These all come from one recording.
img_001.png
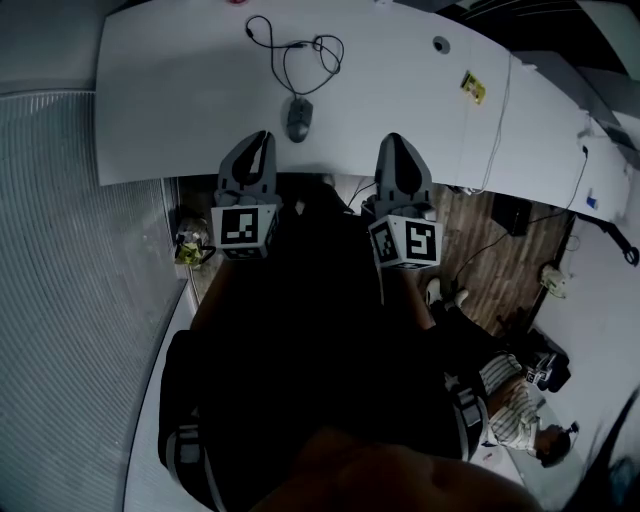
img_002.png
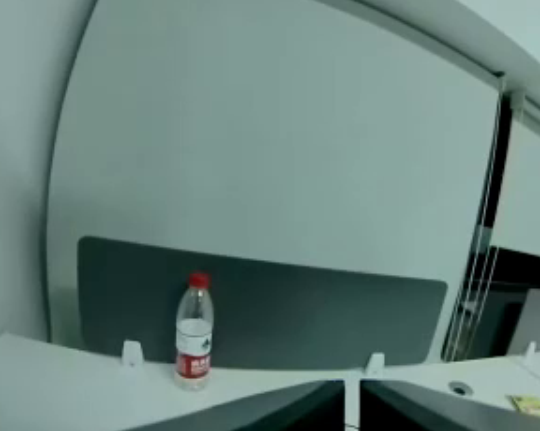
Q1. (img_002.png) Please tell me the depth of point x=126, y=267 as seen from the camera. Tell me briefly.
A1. I'd estimate 51.3 centimetres.

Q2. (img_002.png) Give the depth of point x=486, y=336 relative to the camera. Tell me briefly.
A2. That's 100.6 centimetres.

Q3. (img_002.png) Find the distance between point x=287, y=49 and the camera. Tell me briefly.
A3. It's 68.0 centimetres away.

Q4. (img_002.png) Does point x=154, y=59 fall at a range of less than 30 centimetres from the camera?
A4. No.

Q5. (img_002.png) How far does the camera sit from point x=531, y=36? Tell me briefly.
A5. Depth: 58.6 centimetres.

